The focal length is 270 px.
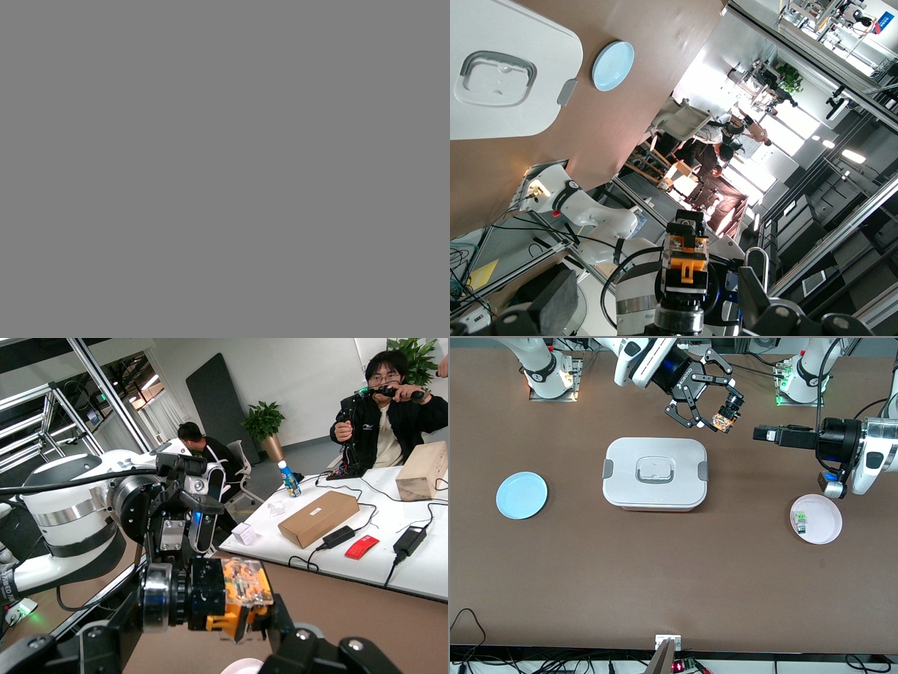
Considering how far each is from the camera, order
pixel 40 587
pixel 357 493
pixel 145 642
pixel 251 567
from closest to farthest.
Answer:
pixel 251 567 → pixel 40 587 → pixel 145 642 → pixel 357 493

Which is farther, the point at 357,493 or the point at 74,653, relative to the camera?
the point at 357,493

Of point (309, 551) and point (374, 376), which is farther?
point (374, 376)

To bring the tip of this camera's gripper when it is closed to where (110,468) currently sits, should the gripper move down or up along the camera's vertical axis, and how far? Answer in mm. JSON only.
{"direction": "up", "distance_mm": 109}

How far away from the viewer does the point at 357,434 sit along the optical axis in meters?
1.396

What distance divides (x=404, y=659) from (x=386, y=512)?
559 millimetres

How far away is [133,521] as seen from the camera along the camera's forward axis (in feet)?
1.020

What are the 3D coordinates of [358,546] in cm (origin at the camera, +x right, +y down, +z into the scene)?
(44.5, 13.3, 90.1)

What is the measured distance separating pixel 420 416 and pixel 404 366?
0.376 metres

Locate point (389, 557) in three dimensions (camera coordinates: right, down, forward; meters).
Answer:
(0.493, 0.152, 0.809)

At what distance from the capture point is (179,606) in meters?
0.135

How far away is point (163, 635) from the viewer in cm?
99.7

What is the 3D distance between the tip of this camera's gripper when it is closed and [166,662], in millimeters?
862

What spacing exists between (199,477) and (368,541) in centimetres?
82.0

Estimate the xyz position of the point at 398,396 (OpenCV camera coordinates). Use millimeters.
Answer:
(766, -491, 1188)

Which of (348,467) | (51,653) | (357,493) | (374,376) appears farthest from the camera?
(374,376)

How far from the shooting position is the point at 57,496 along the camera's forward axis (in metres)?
0.313

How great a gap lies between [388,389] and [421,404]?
0.722 ft

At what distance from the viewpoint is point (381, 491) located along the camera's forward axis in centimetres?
111.5

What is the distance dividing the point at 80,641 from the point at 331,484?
1.405 m

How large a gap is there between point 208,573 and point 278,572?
0.903 metres

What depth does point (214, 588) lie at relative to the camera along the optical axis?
13.6cm

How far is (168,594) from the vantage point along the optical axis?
13.5 centimetres

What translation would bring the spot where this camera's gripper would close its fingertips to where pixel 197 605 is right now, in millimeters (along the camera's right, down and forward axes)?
(-3, -12, -32)

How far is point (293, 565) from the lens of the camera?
0.995 m

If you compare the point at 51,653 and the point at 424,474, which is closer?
the point at 51,653

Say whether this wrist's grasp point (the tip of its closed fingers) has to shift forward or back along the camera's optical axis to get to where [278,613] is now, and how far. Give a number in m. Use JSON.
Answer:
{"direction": "back", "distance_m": 0.035}
